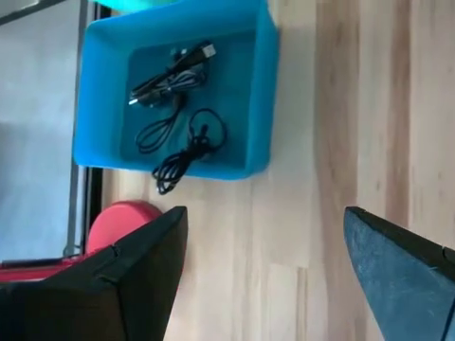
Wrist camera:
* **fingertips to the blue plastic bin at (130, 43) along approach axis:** 37.0 centimeters
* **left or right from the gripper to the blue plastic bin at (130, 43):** left
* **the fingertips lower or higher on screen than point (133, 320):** higher
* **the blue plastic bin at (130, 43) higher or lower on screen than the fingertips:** higher
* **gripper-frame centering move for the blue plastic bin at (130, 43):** left by 16.5 centimeters; up by 8.1 centimeters
